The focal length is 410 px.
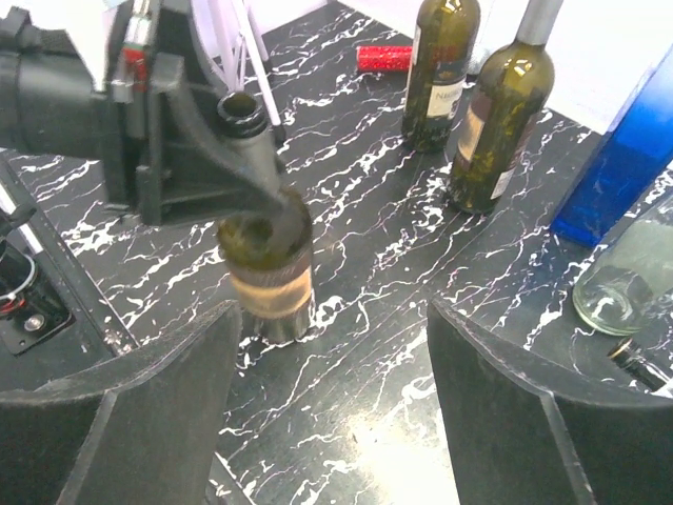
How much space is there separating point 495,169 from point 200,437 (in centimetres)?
45.9

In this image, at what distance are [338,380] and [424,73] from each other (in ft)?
1.27

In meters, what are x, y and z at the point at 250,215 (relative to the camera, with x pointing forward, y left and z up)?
(0.263, 0.055, 0.024)

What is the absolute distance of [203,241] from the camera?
53.2 cm

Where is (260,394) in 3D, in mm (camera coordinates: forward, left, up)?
(422, 78, -146)

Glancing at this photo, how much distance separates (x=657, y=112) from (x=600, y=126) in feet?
1.00

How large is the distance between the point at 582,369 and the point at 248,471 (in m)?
0.36

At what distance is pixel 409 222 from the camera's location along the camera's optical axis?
0.55 m

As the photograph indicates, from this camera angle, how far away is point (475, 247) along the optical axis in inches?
20.62

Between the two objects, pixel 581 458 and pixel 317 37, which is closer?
pixel 581 458

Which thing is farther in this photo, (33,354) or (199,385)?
(33,354)

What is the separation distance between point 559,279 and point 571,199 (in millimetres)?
97

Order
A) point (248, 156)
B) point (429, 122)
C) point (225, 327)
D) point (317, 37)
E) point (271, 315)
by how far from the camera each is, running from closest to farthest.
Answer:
point (225, 327)
point (248, 156)
point (271, 315)
point (429, 122)
point (317, 37)

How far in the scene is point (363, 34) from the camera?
0.82 metres

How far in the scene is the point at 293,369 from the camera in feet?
1.43

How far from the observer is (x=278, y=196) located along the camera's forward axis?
260 mm

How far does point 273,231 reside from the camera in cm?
29.5

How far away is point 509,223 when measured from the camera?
0.55 metres

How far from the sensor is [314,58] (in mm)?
770

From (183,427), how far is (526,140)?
1.527ft

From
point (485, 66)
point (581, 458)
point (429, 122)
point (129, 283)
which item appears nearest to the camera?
point (581, 458)

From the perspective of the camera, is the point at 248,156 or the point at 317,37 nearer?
the point at 248,156

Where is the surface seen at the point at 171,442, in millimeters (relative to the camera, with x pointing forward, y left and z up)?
(88, 36, -41)
